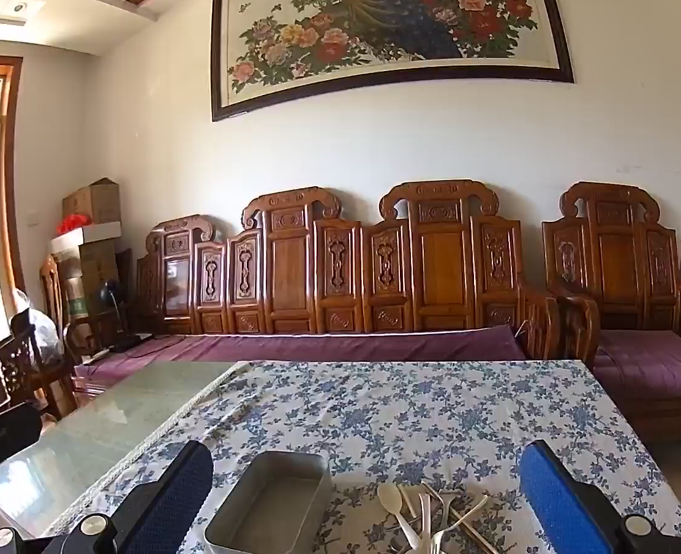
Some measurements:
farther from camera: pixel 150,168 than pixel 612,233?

Yes

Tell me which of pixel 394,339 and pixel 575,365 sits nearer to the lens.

Pixel 575,365

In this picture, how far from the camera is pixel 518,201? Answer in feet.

About 4.9 ft

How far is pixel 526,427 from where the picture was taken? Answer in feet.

About 1.9 ft

